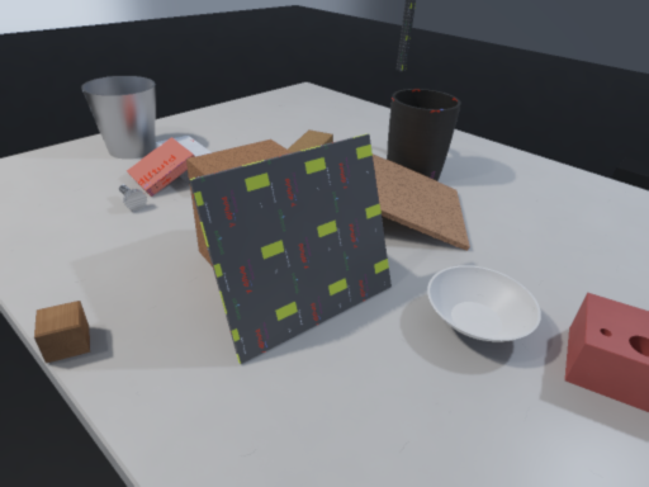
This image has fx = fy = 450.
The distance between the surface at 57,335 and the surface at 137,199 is 0.214 metres.
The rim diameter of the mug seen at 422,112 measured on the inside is 0.077 metres.
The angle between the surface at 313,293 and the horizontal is 69 deg.
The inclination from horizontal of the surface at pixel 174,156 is 25 deg.
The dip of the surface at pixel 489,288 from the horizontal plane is 43 deg.
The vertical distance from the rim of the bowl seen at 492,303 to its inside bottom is 0.022 metres.
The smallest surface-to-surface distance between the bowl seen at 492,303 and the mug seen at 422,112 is 0.199 metres.
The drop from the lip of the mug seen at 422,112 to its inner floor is 0.099 metres.
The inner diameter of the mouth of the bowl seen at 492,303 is 0.086 metres.
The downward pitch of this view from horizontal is 35 deg.
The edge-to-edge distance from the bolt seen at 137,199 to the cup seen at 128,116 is 0.102 metres.
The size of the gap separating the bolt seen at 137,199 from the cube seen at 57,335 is 0.173 metres.
